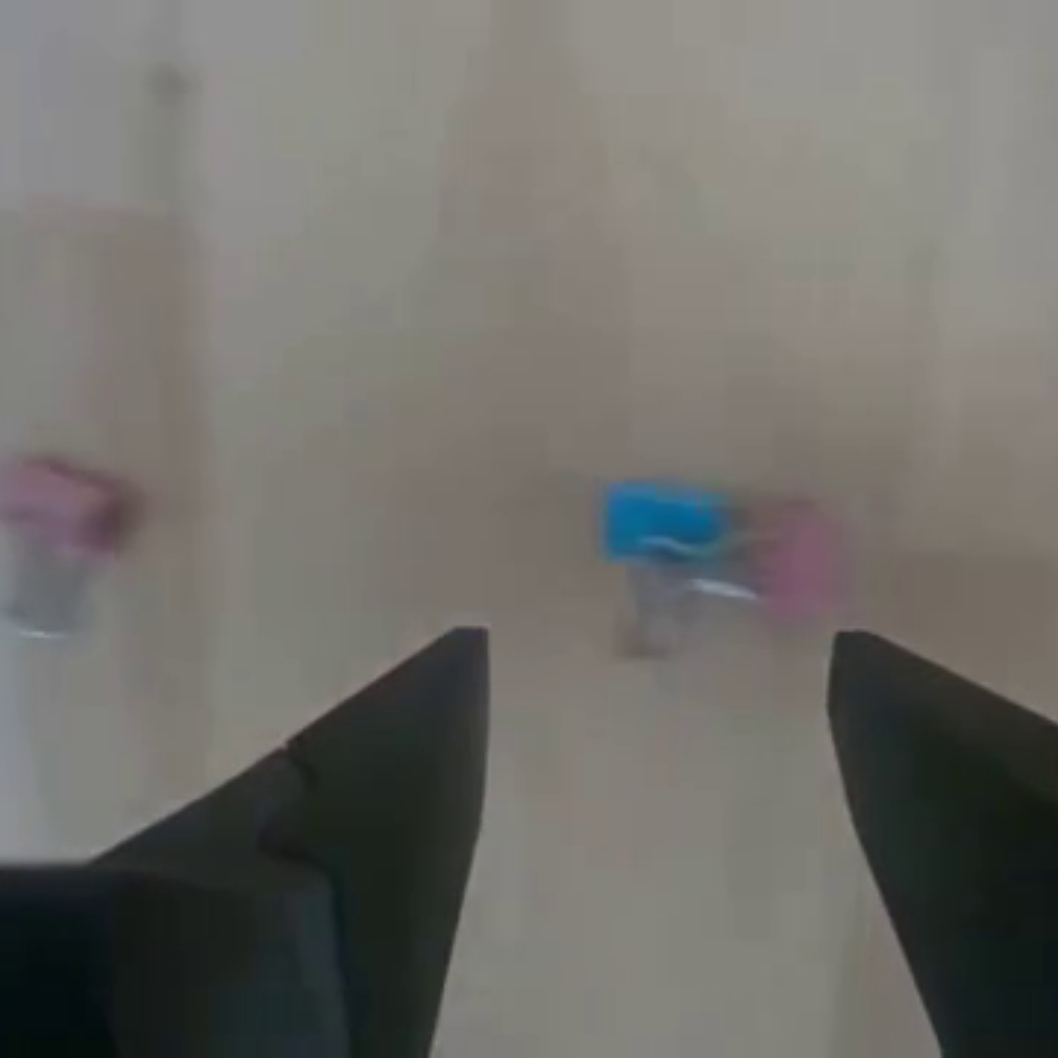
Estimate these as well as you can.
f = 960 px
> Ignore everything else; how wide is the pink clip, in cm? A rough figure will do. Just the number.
2
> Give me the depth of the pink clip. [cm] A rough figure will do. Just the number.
13
